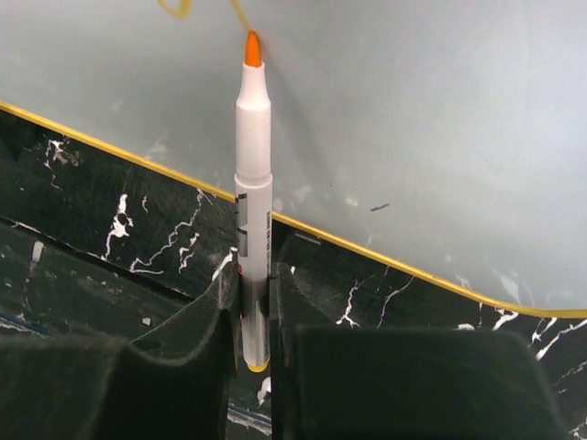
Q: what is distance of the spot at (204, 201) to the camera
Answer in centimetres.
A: 21.2 cm, roughly.
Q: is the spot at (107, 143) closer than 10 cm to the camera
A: no
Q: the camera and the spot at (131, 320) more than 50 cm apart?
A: no
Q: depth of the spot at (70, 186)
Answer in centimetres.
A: It's about 21.2 cm away.
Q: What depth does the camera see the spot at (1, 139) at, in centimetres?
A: Roughly 20.4 cm from the viewpoint.
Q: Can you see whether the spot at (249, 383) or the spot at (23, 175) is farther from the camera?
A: It would be the spot at (23, 175).
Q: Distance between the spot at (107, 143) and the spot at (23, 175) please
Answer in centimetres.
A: It's about 7.7 cm.
